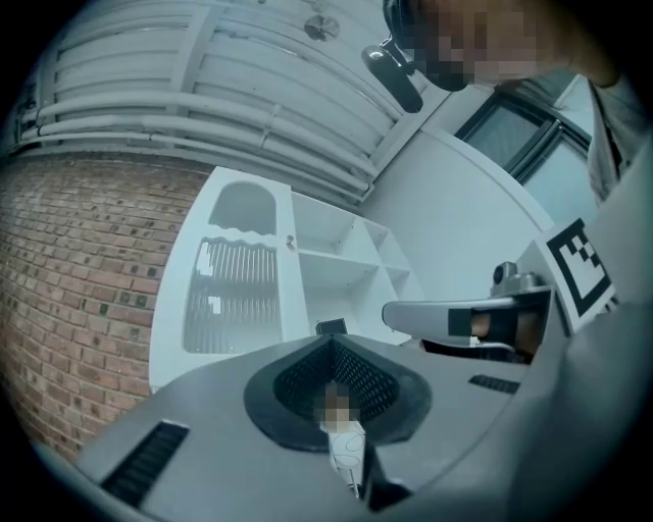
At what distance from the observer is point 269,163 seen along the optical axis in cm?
98.5

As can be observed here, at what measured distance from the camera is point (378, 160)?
1.352m

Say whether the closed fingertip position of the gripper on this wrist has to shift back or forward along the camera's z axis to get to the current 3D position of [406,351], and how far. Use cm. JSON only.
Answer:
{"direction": "back", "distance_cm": 3.9}

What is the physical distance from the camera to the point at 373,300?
647 millimetres

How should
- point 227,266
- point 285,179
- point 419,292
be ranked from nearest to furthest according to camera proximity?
1. point 227,266
2. point 419,292
3. point 285,179

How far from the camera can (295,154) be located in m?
0.966

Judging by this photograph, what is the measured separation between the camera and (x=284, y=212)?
47.7 cm

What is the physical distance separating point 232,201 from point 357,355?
506mm

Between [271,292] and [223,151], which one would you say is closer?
[271,292]

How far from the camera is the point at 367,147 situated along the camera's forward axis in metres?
1.373

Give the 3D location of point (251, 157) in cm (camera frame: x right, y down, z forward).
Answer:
(-54.8, -73.0, 90.9)

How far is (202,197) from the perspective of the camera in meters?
0.337

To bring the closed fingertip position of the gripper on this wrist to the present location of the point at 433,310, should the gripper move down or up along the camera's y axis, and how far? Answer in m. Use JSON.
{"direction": "up", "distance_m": 0.019}

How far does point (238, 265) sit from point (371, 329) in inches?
22.94

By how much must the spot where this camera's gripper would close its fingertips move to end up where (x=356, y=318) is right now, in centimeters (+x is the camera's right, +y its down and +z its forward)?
(12.6, 22.9, 59.7)

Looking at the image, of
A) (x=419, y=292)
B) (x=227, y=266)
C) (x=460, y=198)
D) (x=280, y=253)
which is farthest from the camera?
(x=460, y=198)

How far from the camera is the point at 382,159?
4.312ft

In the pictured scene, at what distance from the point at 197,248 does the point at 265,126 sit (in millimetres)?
998

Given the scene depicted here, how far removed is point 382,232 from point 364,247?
0.288m

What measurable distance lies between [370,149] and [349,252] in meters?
1.319

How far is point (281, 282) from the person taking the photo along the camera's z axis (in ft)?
1.107

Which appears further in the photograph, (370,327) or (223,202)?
(370,327)

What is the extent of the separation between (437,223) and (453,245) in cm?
20.2

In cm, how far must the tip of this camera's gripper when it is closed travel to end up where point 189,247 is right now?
34.4

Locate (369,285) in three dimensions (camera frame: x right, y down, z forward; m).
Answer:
(0.185, 0.117, 0.673)

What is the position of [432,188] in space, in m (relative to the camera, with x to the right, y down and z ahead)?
(0.807, -0.563, 1.007)

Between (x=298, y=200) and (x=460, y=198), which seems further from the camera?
(x=460, y=198)
